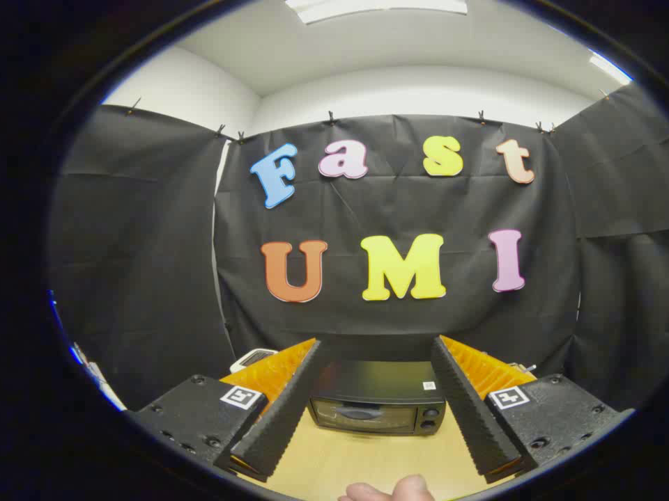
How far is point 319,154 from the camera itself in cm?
100.7

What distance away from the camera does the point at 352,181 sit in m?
0.944

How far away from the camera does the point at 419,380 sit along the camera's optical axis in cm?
47.0

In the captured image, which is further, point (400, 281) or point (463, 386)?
point (400, 281)

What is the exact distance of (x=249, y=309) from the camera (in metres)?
1.004

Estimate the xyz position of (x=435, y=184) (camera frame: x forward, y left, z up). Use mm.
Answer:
(844, -417, 326)

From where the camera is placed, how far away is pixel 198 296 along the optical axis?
0.914 meters

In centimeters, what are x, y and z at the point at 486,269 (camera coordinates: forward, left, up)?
(75.7, -60.7, -9.1)

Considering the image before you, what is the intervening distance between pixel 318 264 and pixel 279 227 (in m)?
0.282

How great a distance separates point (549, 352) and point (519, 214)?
81.8 centimetres

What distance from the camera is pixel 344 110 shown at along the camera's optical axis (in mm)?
1129

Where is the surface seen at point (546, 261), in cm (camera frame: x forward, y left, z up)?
(66.2, -93.0, -5.5)

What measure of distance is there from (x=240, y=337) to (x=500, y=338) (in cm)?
127.6

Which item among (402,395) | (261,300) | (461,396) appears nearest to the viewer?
(461,396)

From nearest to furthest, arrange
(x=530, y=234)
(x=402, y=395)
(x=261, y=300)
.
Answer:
(x=402, y=395) → (x=530, y=234) → (x=261, y=300)

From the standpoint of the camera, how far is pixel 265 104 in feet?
4.582

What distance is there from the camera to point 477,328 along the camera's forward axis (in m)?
0.761

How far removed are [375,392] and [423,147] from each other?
3.567 ft

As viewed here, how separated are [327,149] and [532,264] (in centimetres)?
114.7

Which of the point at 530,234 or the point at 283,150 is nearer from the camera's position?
the point at 530,234

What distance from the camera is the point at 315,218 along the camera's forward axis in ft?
3.220

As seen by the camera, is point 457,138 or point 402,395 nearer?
point 402,395

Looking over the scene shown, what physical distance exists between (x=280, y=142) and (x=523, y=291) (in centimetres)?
148.6
